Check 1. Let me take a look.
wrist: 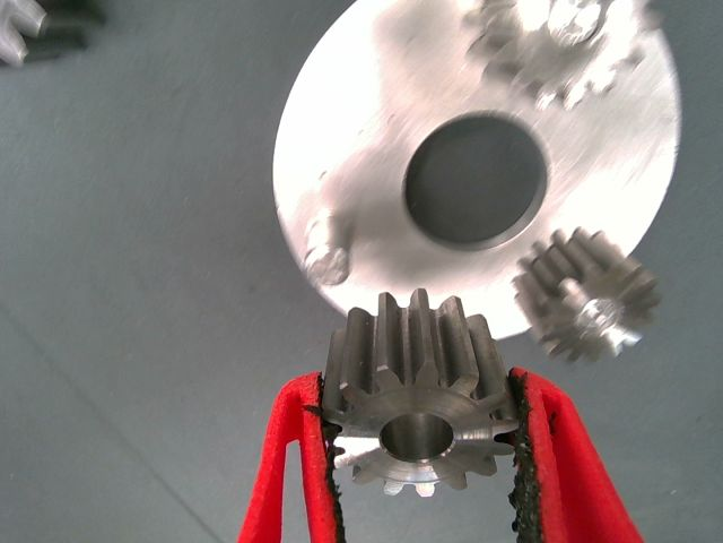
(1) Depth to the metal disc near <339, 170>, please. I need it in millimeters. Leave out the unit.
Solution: 147
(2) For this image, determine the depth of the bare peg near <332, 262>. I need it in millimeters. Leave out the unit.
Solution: 140
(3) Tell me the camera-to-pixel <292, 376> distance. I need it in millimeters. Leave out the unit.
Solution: 203
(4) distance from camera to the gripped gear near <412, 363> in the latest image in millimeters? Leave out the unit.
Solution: 84
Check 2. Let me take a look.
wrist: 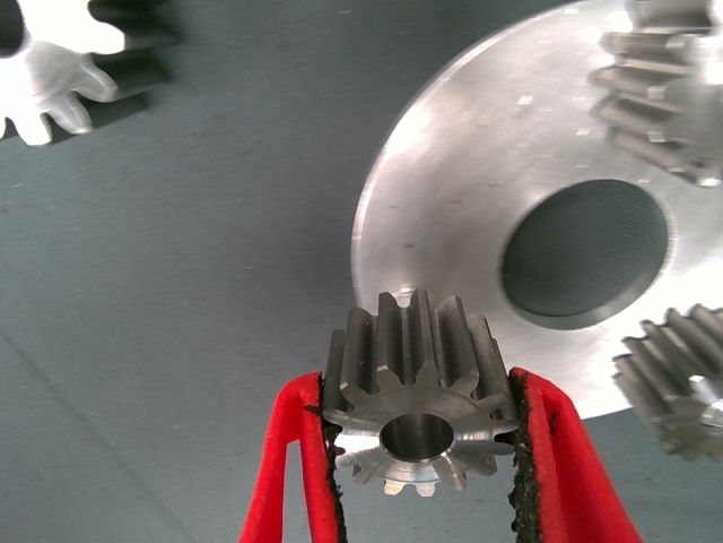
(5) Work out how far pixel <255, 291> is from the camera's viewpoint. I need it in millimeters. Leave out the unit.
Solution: 145
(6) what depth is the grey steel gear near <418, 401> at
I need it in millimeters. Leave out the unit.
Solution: 83
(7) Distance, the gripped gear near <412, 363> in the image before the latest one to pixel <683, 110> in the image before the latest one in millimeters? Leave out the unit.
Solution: 140
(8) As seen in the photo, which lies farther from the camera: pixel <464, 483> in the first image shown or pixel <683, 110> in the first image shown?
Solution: pixel <683, 110> in the first image shown
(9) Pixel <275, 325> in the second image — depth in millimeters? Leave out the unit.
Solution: 151
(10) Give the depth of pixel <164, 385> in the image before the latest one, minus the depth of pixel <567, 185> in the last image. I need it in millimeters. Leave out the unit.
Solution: 82
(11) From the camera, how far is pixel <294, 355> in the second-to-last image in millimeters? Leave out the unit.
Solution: 197
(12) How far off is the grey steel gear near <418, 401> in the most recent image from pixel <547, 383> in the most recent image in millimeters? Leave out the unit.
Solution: 26
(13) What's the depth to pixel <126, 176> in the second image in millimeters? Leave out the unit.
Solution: 125
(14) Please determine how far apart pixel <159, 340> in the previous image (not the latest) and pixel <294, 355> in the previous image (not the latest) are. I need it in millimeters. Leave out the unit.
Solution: 58
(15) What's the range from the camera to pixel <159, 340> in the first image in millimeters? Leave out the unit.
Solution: 189
